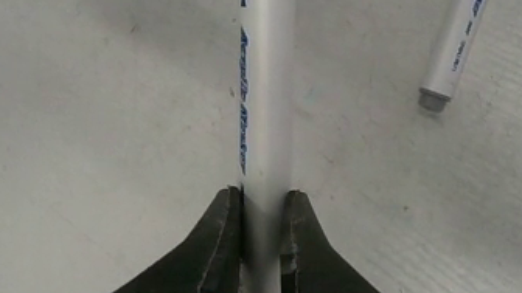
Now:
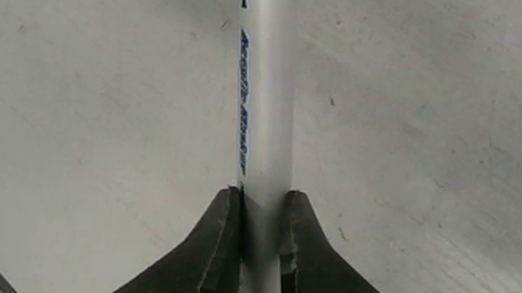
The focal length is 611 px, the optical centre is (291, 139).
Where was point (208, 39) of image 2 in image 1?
[119, 44]
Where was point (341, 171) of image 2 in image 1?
hidden
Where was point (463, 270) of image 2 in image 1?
[354, 236]
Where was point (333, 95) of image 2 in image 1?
[232, 86]
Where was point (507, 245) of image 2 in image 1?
[390, 209]
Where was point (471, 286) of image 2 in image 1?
[362, 249]
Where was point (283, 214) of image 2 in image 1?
on the gripper
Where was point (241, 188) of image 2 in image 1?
on the gripper
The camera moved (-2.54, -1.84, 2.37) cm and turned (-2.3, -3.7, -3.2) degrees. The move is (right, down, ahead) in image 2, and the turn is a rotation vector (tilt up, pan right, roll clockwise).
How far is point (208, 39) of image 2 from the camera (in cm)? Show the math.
Match in image 1: (119, 44)
Lens distortion: small
Corrected for the turn = (119, 44) rotated by (2.3, 3.7, 3.2) degrees = (166, 12)
Disparity in x = 166 - 208 = -42 px
Pixels from centre = 166 - 291 = -125 px
Depth = (focal length * move right - pixels from centre * move ahead) / disparity = (611 * (-2.54) - (-125) * 2.37) / (-42) = (-1551.94 - (-296.25)) / (-42) = -1255.69 / (-42) = 29.9 cm
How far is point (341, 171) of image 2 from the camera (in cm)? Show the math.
Match in image 1: hidden, so can't triangulate
Estimated depth ~ 26.3 cm
